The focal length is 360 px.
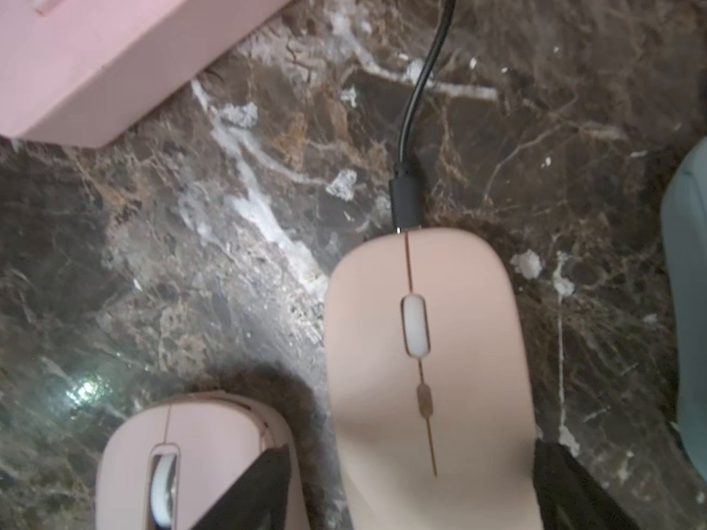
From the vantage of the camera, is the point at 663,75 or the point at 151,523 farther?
the point at 151,523

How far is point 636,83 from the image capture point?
92mm

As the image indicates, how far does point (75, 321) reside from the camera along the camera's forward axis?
0.493 feet

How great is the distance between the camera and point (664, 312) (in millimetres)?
97

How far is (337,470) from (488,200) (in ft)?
0.333

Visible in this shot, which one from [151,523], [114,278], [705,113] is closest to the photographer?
[705,113]

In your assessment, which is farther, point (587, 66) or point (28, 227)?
point (28, 227)

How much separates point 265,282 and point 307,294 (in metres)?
0.015

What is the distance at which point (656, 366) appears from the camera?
10.0cm

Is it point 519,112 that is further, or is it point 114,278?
point 114,278

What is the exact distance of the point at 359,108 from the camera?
11.4 cm

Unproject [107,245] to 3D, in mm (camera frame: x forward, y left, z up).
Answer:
(143, 84, 7)

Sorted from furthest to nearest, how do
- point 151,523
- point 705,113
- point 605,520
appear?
point 151,523
point 705,113
point 605,520

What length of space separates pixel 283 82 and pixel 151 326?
0.302ft

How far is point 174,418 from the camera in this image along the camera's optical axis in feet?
0.390

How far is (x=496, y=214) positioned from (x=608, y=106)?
0.142 ft

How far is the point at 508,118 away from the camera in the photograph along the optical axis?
0.338 feet

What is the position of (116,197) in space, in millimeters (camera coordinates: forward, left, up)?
(139, 79, 22)

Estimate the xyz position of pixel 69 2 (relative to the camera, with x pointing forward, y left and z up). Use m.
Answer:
(0.103, 0.070, 0.062)

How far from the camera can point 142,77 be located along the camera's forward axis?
0.114m

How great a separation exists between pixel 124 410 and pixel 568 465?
151 mm

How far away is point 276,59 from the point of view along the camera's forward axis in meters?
0.119
